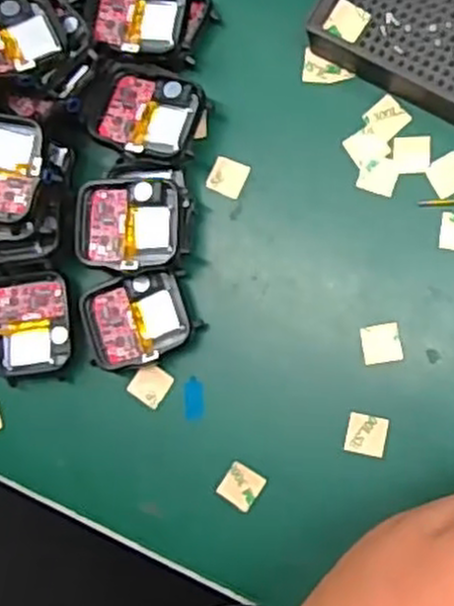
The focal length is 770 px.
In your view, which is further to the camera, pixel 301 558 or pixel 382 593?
pixel 301 558

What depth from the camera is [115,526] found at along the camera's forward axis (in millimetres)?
326

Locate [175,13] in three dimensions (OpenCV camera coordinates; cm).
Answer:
(-2.0, -12.3, 33.0)

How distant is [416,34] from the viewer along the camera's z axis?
0.303 metres

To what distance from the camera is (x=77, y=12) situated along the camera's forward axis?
0.326 metres

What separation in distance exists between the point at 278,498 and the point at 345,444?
0.036m

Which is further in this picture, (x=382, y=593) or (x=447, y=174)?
(x=447, y=174)

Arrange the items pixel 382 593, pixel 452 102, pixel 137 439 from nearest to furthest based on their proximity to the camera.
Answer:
pixel 382 593 < pixel 452 102 < pixel 137 439

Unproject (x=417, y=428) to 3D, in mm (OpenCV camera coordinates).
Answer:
(77, 50, 300)

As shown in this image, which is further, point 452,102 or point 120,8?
point 120,8

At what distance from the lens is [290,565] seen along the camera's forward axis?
0.307 metres

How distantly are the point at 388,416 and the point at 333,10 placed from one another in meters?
0.168

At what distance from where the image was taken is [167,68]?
0.333 m

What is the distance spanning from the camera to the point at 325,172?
1.051ft

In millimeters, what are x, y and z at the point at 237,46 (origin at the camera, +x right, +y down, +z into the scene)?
(6, -112, 337)

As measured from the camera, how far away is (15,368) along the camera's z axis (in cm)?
33.9

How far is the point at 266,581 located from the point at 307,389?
0.256 feet

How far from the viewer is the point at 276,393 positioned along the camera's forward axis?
316 mm

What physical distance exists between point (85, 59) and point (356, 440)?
0.626 feet

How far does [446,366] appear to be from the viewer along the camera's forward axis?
300mm

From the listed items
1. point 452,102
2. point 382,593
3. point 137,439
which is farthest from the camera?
point 137,439

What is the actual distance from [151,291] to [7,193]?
68 millimetres

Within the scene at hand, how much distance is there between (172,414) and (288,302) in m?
0.068
